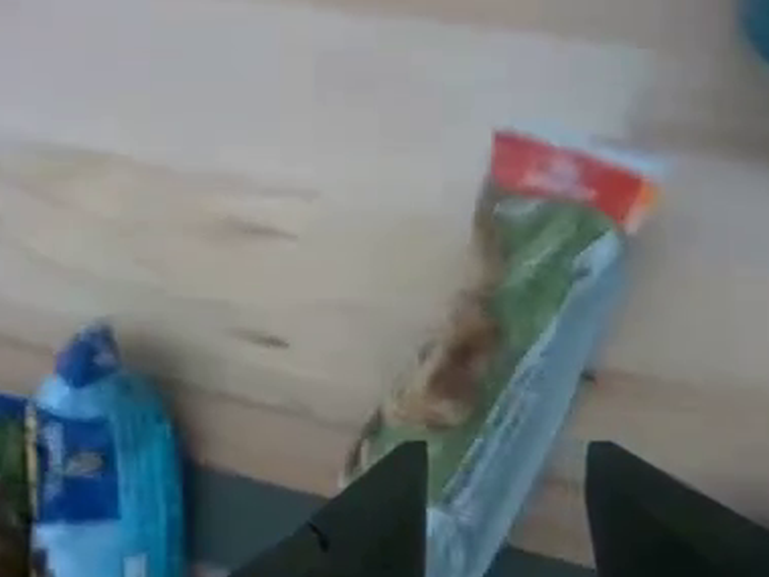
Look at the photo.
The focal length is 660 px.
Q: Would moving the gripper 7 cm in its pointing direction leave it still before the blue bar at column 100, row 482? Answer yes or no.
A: no
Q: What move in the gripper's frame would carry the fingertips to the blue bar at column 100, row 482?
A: left by 9 cm; down by 3 cm; forward by 4 cm
